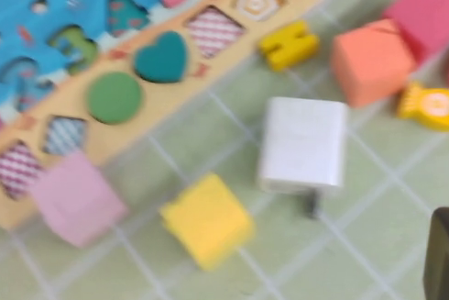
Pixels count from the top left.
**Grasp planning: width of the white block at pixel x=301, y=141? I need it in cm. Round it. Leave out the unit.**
5

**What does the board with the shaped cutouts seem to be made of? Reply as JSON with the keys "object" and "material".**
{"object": "board with shaped cutouts", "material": "wood"}

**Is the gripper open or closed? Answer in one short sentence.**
I can't tell, because only a dark piece at the right edge that may be part of the gripper is in view.

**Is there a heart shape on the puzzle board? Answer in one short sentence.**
Yes, there is a teal heart on the board.

